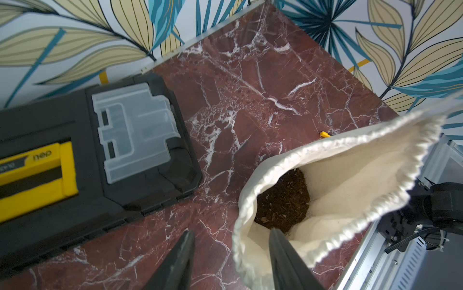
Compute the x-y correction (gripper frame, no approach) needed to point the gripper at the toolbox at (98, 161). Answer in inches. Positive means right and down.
-7.0, 1.1

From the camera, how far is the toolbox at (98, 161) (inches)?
8.5

